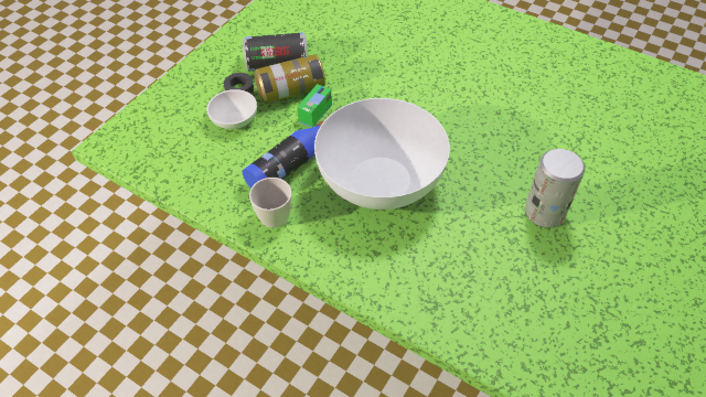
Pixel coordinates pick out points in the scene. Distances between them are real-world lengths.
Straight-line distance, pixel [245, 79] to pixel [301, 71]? 4.9in.
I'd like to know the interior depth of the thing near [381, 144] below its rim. 3.4in.
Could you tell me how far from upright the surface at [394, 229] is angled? 90°.
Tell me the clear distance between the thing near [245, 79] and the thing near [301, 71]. 0.3in.
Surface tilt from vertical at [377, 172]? 90°.
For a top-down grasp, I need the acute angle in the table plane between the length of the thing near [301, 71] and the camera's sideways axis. 21°.
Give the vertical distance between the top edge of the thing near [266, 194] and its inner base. 2.2in.
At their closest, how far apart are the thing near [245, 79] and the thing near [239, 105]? 0.5in.
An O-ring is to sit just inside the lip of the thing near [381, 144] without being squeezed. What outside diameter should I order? 8.3in.
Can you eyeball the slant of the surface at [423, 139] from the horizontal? 56°.
